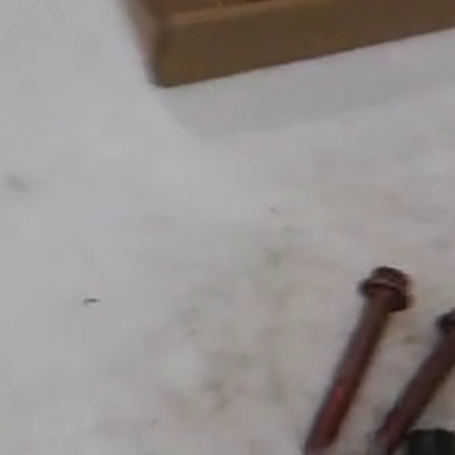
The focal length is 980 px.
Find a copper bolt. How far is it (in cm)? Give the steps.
Location: (386, 290)
Edges: (309, 430), (398, 269)
Size in pixels = sqrt((398 - 309)^2 + (430 - 269)^2) = 184 px
Real size ≈ 6.8 cm
Depth = focal length * real size / size in pixels = 980 * 6.8 / 184 = 36.2 cm
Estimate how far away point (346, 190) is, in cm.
39.1
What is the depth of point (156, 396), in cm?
33.7
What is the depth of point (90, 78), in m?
0.39
